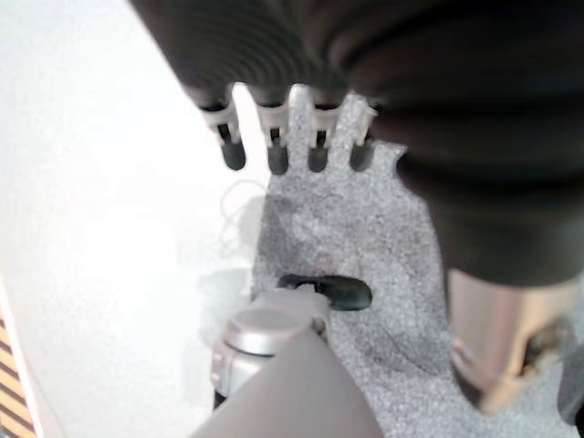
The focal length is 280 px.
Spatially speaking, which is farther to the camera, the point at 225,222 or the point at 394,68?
the point at 225,222

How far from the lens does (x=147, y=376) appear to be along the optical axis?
0.647 metres

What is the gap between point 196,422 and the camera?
2.106 ft

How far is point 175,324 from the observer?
645 millimetres

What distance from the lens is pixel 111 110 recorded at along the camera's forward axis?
654 millimetres

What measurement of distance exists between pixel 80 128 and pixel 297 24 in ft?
2.628

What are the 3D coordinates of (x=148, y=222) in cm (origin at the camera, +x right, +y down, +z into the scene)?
(-33.8, -3.2, 64.8)

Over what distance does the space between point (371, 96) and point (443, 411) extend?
75.1 cm

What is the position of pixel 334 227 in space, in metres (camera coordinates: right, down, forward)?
(0.080, -0.019, 0.634)

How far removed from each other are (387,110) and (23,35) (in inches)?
39.32

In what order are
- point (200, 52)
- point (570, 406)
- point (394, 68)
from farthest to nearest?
point (570, 406), point (200, 52), point (394, 68)

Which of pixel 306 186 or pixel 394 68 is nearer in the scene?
pixel 394 68

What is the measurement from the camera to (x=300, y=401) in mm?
160

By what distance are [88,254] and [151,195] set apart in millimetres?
193

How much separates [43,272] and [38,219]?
12.1 centimetres

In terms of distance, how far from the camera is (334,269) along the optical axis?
24.90 inches

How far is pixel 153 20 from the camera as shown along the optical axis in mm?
69

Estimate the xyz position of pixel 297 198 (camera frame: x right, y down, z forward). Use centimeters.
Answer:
(-0.3, -8.4, 63.7)

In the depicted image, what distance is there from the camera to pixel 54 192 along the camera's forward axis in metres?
0.657

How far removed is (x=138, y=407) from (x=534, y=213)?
81.8 cm

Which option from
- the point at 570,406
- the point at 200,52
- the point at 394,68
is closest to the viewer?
the point at 394,68

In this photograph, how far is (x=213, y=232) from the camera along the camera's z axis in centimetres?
64.3
